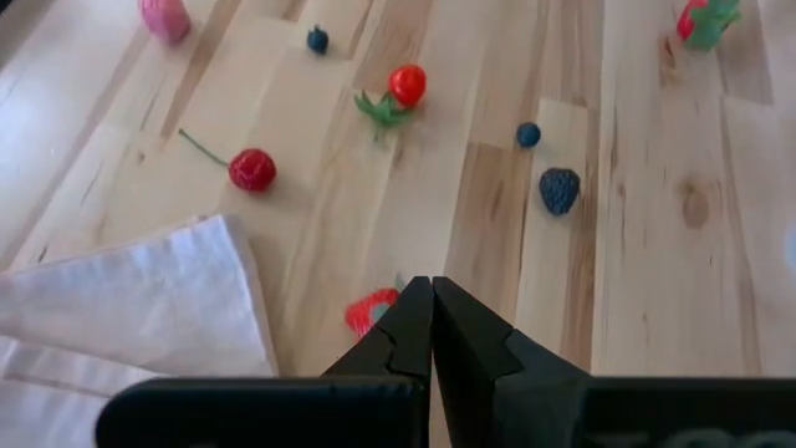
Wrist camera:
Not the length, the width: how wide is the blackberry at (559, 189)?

about 22 mm

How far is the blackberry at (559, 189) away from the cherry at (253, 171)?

about 175 mm

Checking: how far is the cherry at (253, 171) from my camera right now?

about 224 mm

